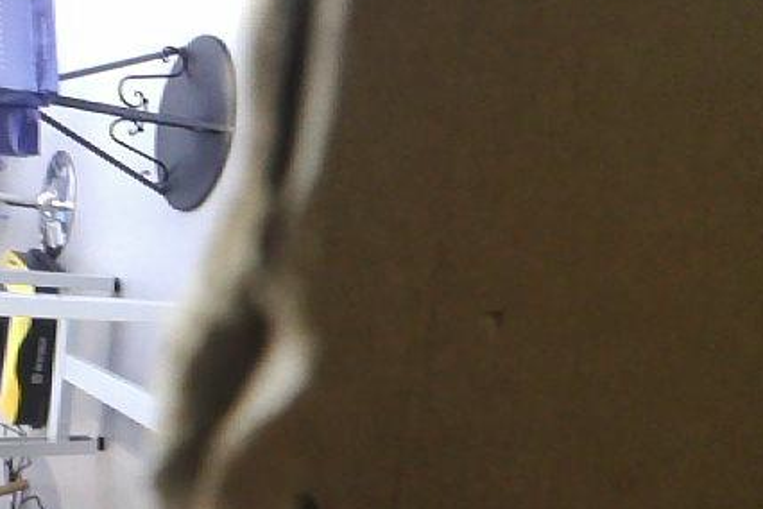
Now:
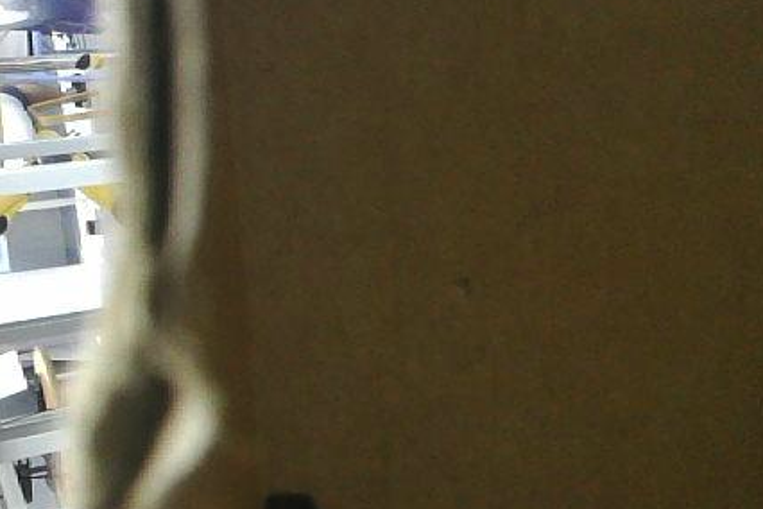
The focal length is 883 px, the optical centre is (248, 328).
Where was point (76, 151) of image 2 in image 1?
out of view
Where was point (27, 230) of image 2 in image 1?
out of view
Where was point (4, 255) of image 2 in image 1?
out of view
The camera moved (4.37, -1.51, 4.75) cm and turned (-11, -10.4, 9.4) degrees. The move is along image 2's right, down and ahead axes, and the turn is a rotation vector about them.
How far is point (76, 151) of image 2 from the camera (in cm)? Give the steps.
Same point in image 1: out of view, so can't triangulate
Estimated depth ≈ 331.5 cm
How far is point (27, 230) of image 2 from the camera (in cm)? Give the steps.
Same point in image 1: out of view, so can't triangulate
Estimated depth ≈ 629.4 cm
